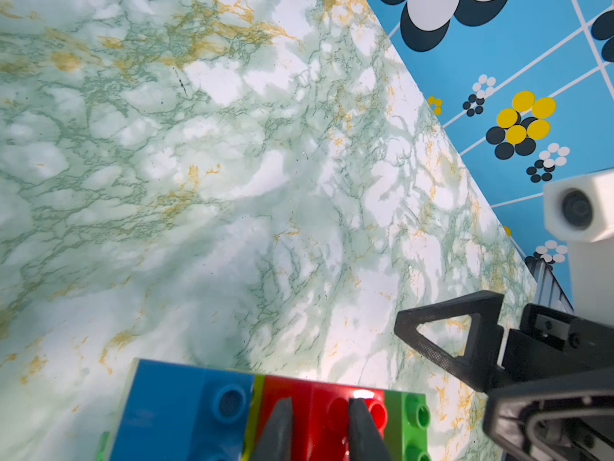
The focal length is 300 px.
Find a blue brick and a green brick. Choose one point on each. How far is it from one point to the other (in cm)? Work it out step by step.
Blue brick: at (178, 441), depth ≈ 8.1 cm
Green brick: at (406, 436), depth ≈ 11.9 cm
Offset across the image ≈ 7.8 cm
Depth offset = 11.9 − 8.1 = 3.8 cm
Distance = √(offset across the image² + depth offset²) = √(7.8² + 3.8²) = 8.7 cm
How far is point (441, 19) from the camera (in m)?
0.435
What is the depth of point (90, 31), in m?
0.208
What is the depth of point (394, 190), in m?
0.351
